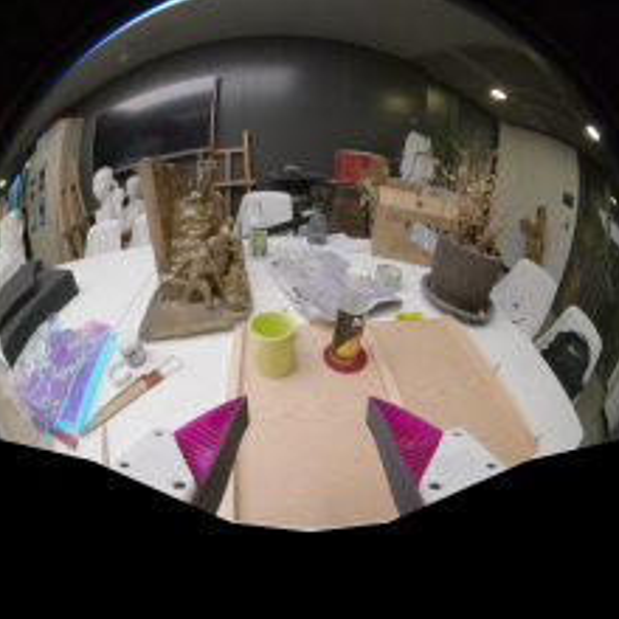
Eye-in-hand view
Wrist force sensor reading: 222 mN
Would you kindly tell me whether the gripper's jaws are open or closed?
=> The gripper's jaws are open.
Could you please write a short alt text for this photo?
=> A robot gripper faces a white table holding a sculpture, a potted plant, a mug and other items.
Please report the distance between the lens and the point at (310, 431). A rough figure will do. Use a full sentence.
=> The camera is separated from the point at (310, 431) by 344 millimetres.
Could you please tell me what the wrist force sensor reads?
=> The wrist force sensor reads 222 mN.
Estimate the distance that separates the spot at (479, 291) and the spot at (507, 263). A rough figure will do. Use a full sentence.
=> A string stretched from the spot at (479, 291) to the spot at (507, 263) would measure 3984 millimetres.
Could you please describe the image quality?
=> Slightly blurry, with fisheye distortion
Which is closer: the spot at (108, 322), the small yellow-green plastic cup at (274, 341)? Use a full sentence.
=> In the depth comparison of the spot at (108, 322) and the small yellow-green plastic cup at (274, 341), the closer one is the small yellow-green plastic cup at (274, 341).
